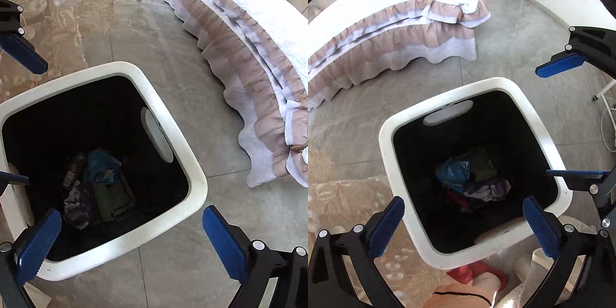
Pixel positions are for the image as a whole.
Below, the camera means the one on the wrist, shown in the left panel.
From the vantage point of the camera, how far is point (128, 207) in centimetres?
40.6

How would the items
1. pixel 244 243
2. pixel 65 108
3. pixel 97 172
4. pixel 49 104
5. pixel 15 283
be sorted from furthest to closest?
pixel 97 172 > pixel 65 108 > pixel 49 104 > pixel 244 243 > pixel 15 283

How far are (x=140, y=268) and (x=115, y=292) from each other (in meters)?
0.10

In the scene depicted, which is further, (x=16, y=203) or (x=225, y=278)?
(x=225, y=278)

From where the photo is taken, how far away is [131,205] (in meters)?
0.41

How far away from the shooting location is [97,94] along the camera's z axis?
0.22m

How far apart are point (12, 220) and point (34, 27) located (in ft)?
0.76

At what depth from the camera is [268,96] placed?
0.44m

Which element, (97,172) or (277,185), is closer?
(97,172)

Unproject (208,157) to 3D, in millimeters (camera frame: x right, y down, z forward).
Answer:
(174, 11, 547)

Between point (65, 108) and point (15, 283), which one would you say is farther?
point (65, 108)

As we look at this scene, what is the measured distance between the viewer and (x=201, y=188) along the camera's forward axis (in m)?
0.18

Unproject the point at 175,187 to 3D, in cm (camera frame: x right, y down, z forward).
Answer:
(2.8, 4.2, 21.9)

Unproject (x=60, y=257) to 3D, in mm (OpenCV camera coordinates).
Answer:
(-84, 96, 126)

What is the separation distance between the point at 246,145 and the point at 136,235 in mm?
543

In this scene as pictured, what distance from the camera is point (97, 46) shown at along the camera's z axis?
58.3 cm

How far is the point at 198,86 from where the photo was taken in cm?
64.5

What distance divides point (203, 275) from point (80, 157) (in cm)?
47.7

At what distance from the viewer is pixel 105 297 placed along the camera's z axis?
0.33 meters

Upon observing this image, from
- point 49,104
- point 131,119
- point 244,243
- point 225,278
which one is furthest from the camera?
point 225,278

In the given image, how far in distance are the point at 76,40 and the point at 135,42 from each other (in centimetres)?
52.7

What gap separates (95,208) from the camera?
354 millimetres

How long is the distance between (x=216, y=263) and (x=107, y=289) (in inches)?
12.83
